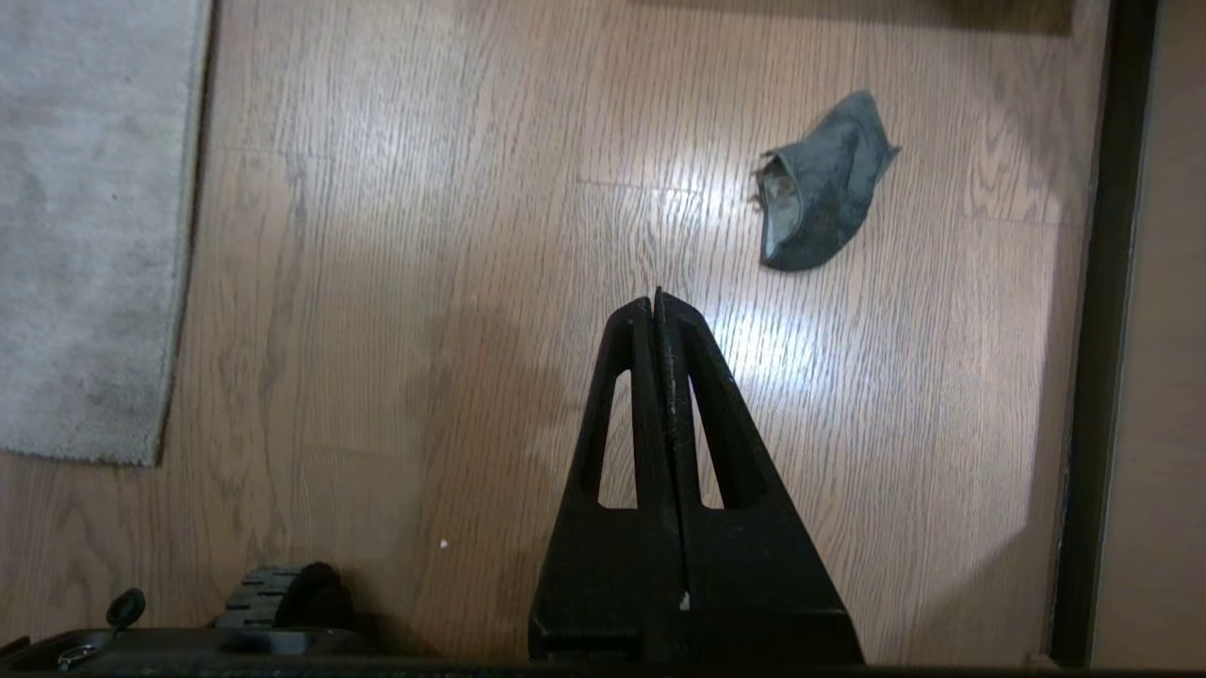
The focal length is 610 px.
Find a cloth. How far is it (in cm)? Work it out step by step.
Pixel: (823, 192)
Edge pixels: (761, 231), (888, 142)
Span in the image = sqrt((888 - 761)**2 + (231 - 142)**2) = 155 px
Real span ~ 14.9 cm
Distance = focal length * real span / span in the image = 610 * 14.9 / 155 = 58.6 cm
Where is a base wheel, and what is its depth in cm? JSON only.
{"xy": [284, 594], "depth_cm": 51.7}
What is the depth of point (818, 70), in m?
0.61
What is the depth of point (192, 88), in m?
0.63
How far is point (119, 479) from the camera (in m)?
0.64
